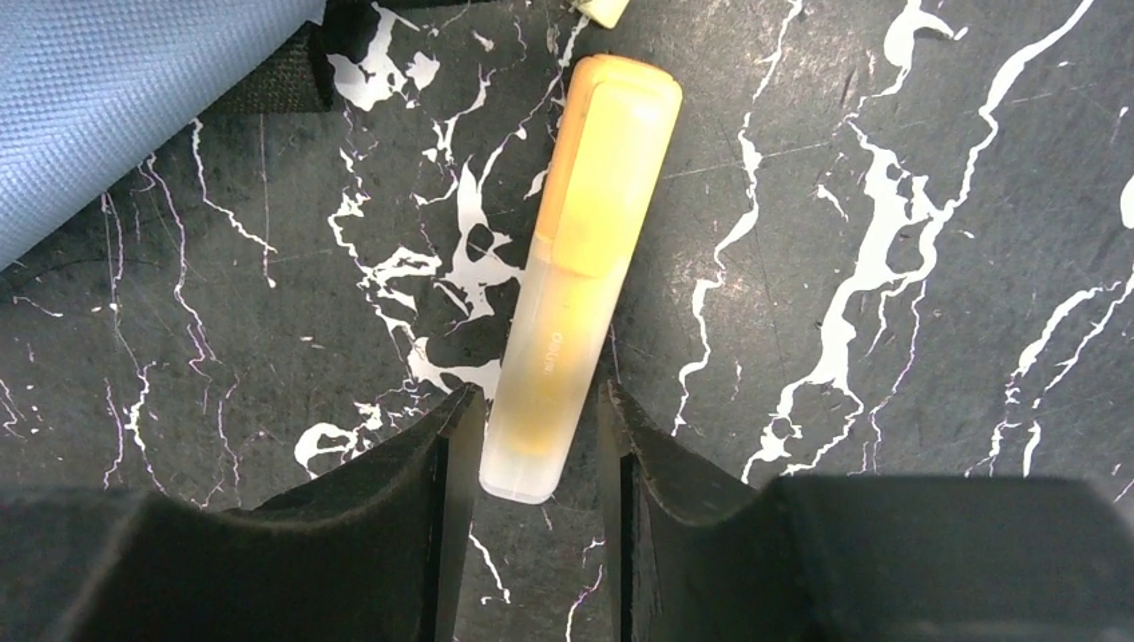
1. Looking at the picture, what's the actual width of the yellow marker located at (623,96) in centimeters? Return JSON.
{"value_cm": 2.1}
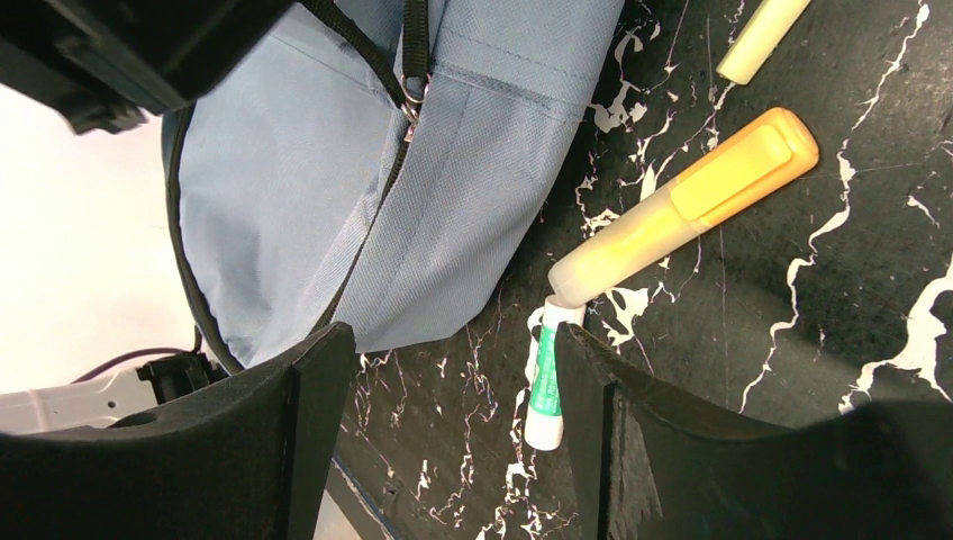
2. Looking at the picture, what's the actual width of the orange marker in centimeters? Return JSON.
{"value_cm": 2.3}
